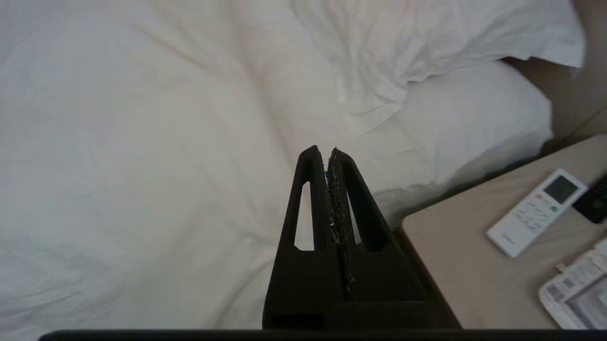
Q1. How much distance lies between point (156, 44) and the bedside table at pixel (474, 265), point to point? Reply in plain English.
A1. 23.2 in or so.

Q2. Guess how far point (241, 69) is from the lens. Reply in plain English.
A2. Somewhere near 17.9 in.

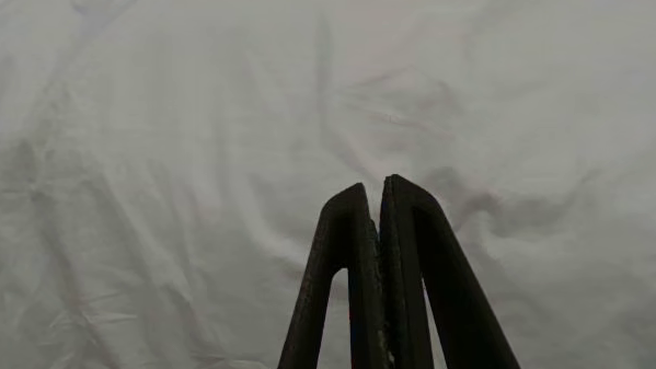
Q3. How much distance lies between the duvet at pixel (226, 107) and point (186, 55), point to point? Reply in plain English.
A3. 2.2 in or so.

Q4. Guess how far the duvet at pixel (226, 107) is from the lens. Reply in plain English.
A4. Somewhere near 20.2 in.

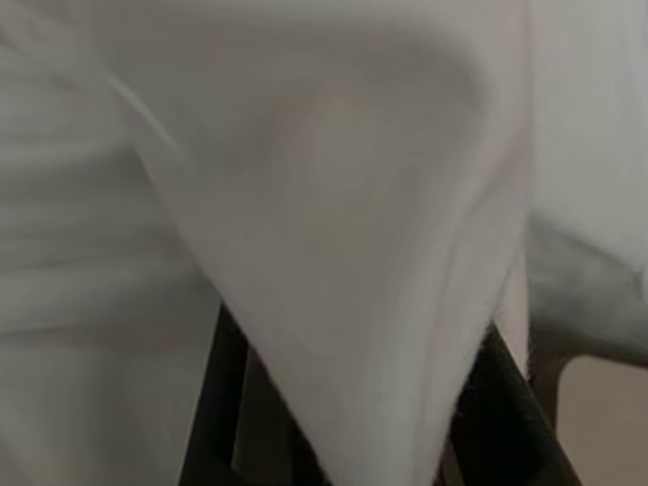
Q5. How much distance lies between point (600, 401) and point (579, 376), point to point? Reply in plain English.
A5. 0.7 in or so.

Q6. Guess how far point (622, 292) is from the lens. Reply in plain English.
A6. Somewhere near 18.7 in.

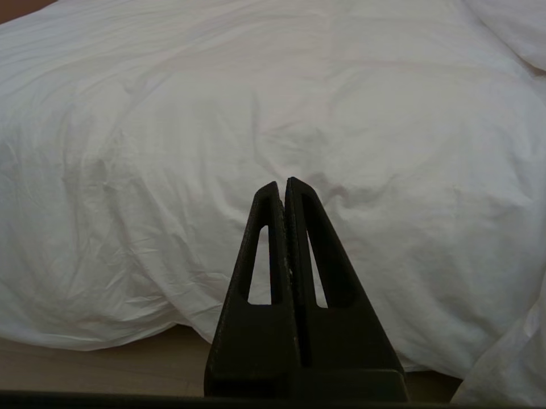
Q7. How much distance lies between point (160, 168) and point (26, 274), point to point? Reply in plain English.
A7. 12.2 in or so.

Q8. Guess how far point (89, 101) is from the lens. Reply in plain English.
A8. Somewhere near 21.3 in.

